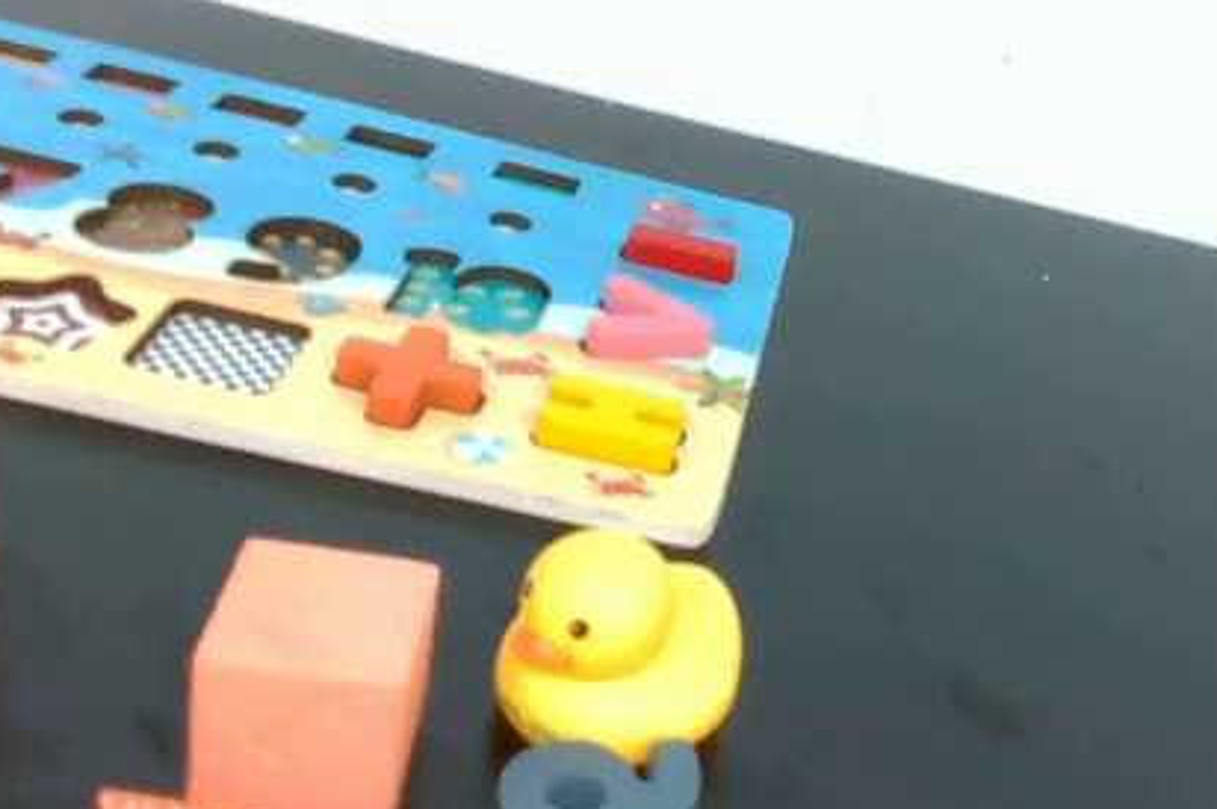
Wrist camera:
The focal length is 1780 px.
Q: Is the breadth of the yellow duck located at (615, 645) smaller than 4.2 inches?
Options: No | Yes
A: Yes
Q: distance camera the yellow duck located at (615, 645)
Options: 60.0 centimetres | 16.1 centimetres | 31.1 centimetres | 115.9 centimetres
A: 31.1 centimetres
